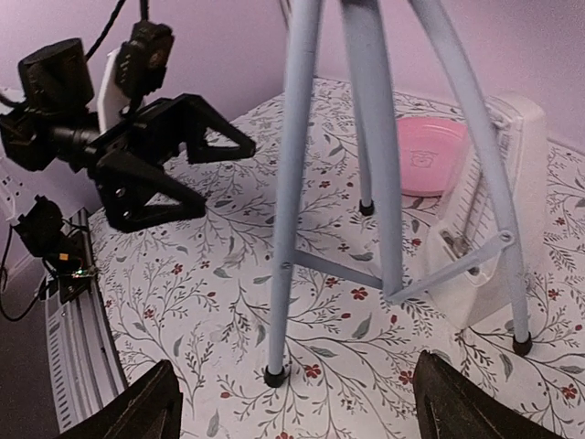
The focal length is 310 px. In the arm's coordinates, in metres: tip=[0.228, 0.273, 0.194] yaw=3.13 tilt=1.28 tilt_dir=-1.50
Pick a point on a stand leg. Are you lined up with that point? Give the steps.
Stand leg: pixel (302, 58)
Spot straight below the gripper: (357, 437)
Offset right in the picture ~ 0.022 m, after correcting for the viewing angle (in raw pixels, the point is left of the landing spot)
Offset up in the picture ~ 0.101 m
Picture right, in the arm's axes = (cos(yaw), sin(yaw)) = (cos(3.13), sin(3.13)) = (-1.000, 0.012)
Picture up, in the arm's axes = (-sin(yaw), cos(yaw)) = (-0.012, -1.000)
Move = offset right * picture right + offset up * picture up = 0.022 * (-1.000, 0.012) + 0.101 * (-0.012, -1.000) = (-0.023, -0.101) m
New position = tip + move = (0.228, 0.273) + (-0.023, -0.101) = (0.205, 0.172) m
Distance to move = sqrt((-0.023)**2 + (-0.101)**2) = 0.104 m
Lined up (within 0.02 m)? 0.104 >= 0.02, so no
